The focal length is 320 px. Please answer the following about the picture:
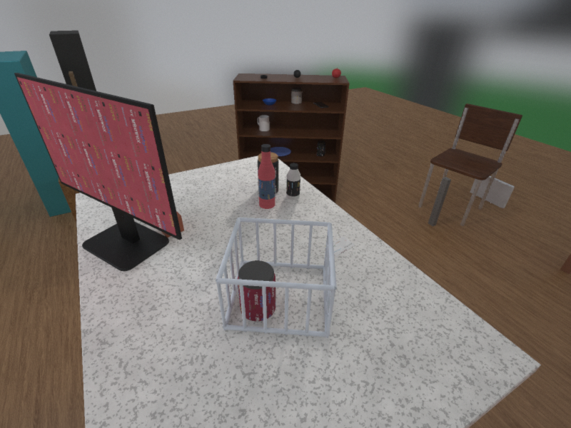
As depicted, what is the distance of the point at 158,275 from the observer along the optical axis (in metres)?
0.885

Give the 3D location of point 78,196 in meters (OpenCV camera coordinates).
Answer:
(-0.787, -0.067, 1.225)

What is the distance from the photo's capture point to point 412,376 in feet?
2.163

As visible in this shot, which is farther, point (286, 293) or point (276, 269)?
point (276, 269)

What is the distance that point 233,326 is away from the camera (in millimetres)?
738

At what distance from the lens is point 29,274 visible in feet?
7.088

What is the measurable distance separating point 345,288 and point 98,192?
746 millimetres

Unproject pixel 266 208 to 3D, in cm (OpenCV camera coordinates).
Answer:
(-6.9, -1.9, 117.0)

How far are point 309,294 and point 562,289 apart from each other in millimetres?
2310

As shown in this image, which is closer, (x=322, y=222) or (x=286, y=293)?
(x=286, y=293)

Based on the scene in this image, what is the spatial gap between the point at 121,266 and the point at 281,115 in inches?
85.11

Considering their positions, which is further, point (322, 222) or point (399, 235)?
point (399, 235)

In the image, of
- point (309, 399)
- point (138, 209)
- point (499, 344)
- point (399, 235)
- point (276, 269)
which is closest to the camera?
point (309, 399)

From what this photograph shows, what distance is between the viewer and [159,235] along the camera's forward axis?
1016 mm

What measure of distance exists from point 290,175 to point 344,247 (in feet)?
1.137

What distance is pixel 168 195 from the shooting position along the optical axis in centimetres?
73.3

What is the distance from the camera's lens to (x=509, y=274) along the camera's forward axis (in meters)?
2.223

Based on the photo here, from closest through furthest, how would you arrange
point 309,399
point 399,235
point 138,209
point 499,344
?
point 309,399
point 499,344
point 138,209
point 399,235

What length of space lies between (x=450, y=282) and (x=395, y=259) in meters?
1.458

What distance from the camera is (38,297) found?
1995mm

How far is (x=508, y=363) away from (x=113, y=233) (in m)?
1.107

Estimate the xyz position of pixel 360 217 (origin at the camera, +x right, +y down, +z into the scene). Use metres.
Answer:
(0.648, 0.034, 2.767)

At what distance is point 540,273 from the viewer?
2232 mm
